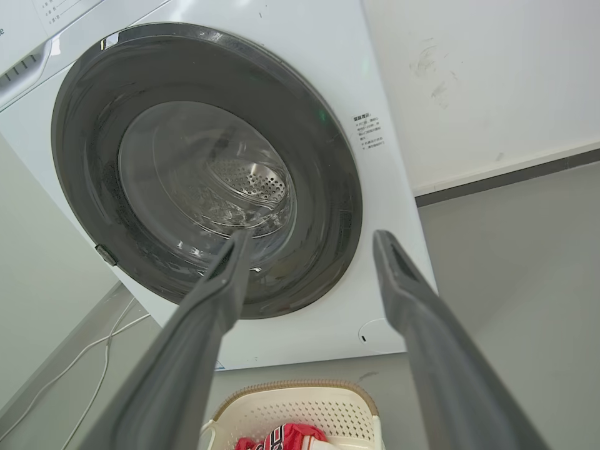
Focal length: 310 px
Please give distance of the surface at 289,45 from the surface at 5,265.
[1] 49.9 inches
[2] 170.8 inches
[3] 92.3 inches
[4] 316.0 inches
[1] 49.9 inches
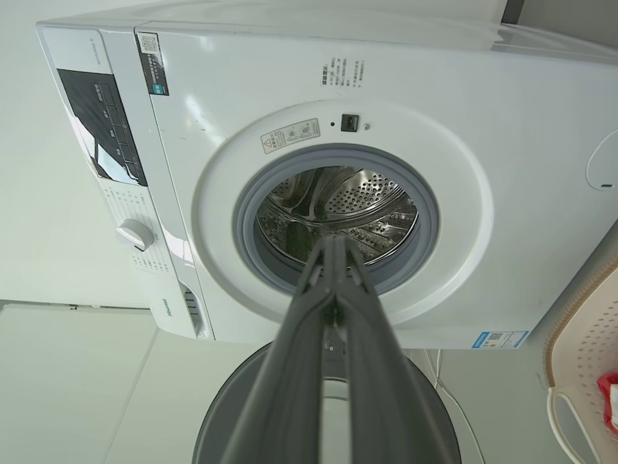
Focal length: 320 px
Please give distance of the surface at 174,412 from the surface at 542,269.
[1] 532.1 inches
[2] 242.1 inches
[3] 110.2 inches
[4] 50.1 inches
[4] 50.1 inches
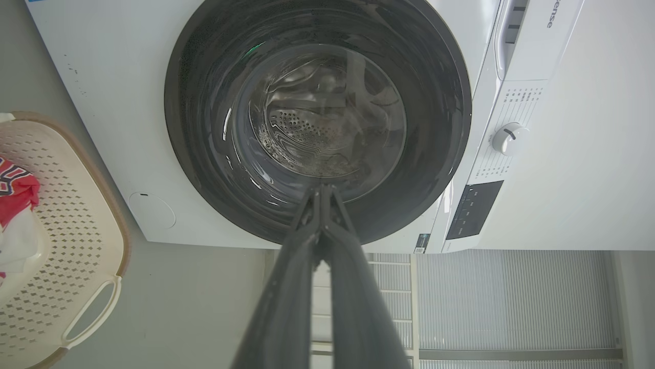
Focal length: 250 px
Please give distance of the surface at 385,68 from the surface at 209,32.
[1] 5.8 inches
[2] 10.1 inches
[3] 17.8 inches
[4] 3.3 inches
[2] 10.1 inches
